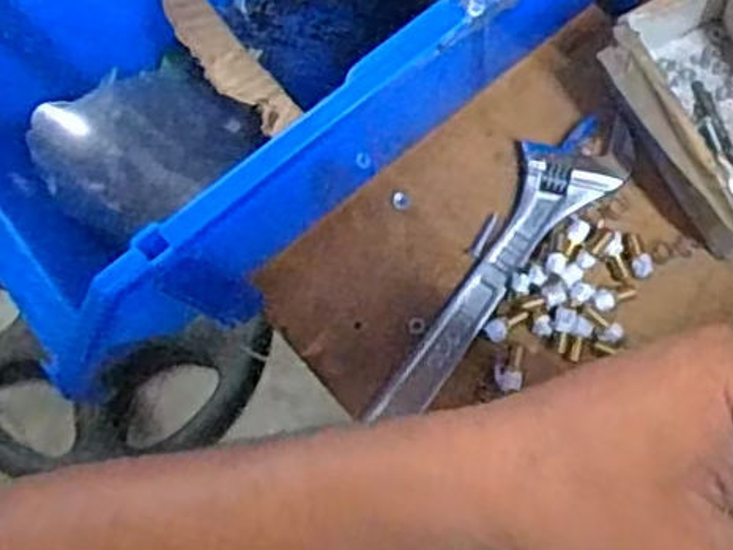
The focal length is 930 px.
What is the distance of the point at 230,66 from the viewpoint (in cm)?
52.8

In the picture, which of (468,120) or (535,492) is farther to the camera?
(468,120)

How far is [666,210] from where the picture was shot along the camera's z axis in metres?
0.574

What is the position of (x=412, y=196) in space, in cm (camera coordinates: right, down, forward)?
(3.0, -5.1, 59.5)

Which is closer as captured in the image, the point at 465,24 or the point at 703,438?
the point at 703,438

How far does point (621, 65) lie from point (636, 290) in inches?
5.49

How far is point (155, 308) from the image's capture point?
496 millimetres

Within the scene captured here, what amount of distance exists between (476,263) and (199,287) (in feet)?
0.554

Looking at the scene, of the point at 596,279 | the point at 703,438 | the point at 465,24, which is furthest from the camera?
the point at 596,279

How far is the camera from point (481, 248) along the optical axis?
582mm

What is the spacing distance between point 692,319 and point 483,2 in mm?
250

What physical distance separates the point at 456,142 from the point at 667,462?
39.6 cm

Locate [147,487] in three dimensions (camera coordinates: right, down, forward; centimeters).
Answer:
(-7.2, 6.9, 33.4)

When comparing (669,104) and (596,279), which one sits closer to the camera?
(669,104)

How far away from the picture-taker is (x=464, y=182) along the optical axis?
0.598m

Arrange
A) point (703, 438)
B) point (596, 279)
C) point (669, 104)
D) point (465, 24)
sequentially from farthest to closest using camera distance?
point (596, 279), point (669, 104), point (465, 24), point (703, 438)

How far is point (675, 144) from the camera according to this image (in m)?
0.514

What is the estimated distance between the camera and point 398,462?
279 millimetres

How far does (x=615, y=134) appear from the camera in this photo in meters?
0.579

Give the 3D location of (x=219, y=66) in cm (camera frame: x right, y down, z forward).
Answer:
(-8.2, -11.8, 52.5)

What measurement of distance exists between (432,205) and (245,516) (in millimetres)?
321

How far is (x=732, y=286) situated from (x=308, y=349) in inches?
10.37

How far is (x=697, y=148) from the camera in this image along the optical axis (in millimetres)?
503
